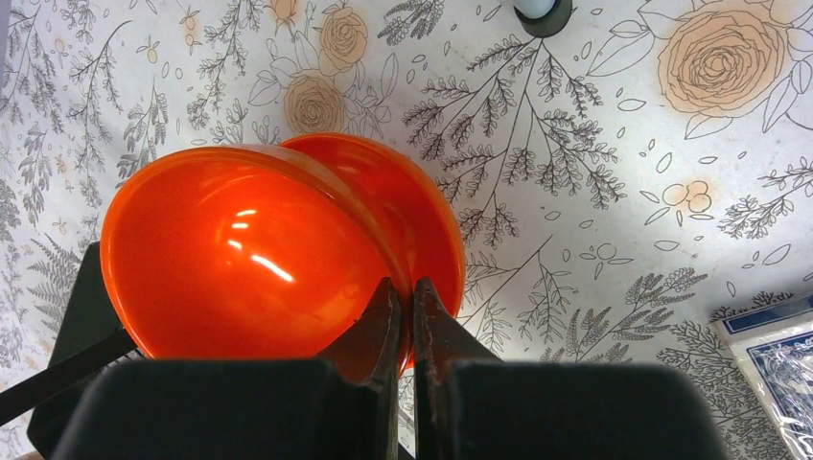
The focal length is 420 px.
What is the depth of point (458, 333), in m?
0.09
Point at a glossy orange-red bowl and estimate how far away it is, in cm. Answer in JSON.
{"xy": [258, 234], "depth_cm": 17.1}
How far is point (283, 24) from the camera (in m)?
0.21
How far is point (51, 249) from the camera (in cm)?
37.8
